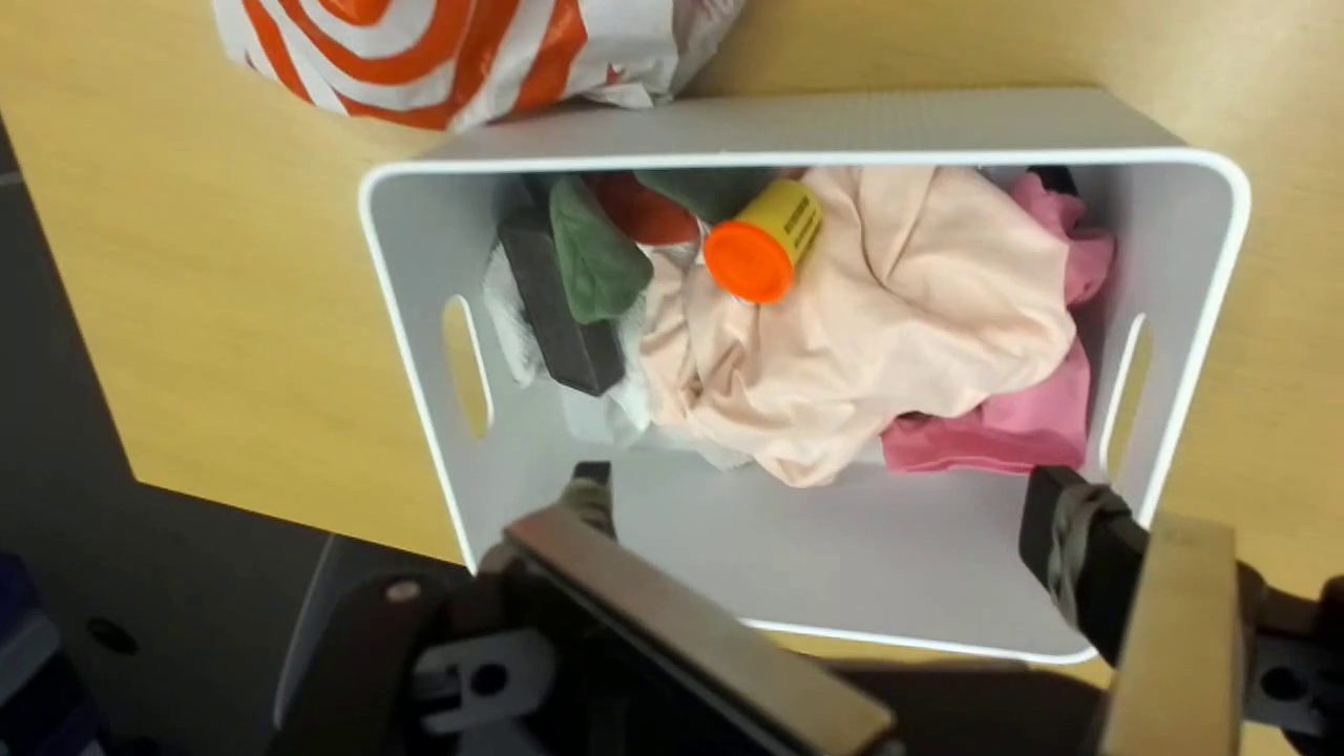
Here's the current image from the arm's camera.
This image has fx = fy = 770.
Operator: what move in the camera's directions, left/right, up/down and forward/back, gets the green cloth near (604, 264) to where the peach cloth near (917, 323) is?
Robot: 162 millimeters right, 31 millimeters down, 1 millimeter back.
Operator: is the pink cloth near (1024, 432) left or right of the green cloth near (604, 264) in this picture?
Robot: Right.
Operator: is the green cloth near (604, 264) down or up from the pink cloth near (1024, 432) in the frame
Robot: Up.
